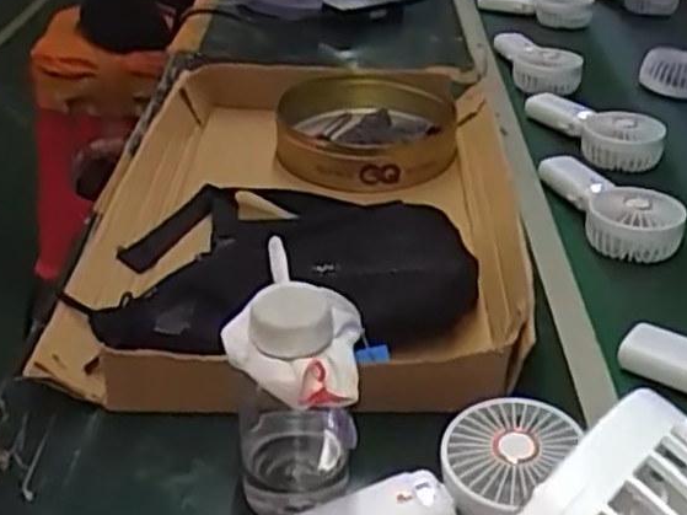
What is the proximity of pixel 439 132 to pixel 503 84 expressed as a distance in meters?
0.293

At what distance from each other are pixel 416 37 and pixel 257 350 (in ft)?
2.641

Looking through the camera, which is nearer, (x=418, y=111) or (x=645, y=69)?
(x=418, y=111)

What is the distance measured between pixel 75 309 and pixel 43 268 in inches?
42.99

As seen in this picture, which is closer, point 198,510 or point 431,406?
point 198,510

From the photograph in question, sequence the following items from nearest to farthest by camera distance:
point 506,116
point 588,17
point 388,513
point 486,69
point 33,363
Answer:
point 388,513, point 33,363, point 506,116, point 486,69, point 588,17

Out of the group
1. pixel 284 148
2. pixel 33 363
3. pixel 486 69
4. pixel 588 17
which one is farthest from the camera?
pixel 588 17

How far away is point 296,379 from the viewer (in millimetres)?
442

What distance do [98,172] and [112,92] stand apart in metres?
0.164

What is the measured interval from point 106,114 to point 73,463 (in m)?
1.031

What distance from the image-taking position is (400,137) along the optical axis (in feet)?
2.785

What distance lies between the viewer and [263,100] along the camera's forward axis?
96.6 cm

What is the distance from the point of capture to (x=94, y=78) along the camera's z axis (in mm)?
1465

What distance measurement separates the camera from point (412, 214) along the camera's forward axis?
2.215 feet

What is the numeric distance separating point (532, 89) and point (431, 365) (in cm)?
58.8

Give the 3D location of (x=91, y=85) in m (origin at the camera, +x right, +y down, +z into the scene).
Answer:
(-0.417, -0.285, 1.464)

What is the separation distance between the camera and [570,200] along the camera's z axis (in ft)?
2.745

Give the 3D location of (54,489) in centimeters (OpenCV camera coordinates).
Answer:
(-17.6, 14.2, 54.5)

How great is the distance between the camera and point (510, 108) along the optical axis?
99.8 cm

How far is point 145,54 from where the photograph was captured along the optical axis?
1441 mm

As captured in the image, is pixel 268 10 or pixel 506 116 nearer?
pixel 506 116

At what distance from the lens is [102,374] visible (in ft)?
1.927

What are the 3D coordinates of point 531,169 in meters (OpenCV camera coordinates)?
(0.194, -0.091, 0.886)
